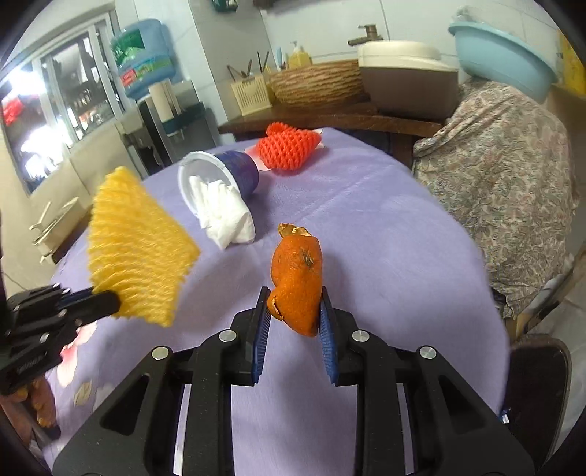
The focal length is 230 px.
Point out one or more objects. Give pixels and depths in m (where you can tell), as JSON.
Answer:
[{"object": "orange peel", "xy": [298, 282], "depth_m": 0.105}, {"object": "tipped blue cup", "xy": [234, 171], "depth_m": 0.217}, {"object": "red foam net", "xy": [287, 146]}]

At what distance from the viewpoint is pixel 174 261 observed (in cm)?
12.2

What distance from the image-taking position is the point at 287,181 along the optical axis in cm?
26.5

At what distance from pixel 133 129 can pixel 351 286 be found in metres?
1.094

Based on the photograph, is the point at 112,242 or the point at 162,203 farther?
the point at 162,203

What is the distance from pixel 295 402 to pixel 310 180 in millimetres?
221

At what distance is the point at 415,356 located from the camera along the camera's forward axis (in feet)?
0.201

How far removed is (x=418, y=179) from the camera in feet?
1.632

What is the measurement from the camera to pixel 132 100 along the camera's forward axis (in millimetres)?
780

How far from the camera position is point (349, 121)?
499mm

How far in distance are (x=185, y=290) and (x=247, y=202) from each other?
0.408 ft

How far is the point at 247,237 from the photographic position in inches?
8.26

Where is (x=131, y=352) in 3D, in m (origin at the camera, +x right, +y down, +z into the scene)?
(-0.151, 0.108, 0.149)

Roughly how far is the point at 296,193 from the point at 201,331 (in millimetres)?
169

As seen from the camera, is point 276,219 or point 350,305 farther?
point 276,219

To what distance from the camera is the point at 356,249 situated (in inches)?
6.80

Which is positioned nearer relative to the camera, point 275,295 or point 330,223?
point 275,295

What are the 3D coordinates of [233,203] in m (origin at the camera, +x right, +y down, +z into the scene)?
(-0.054, -0.031, 0.197)
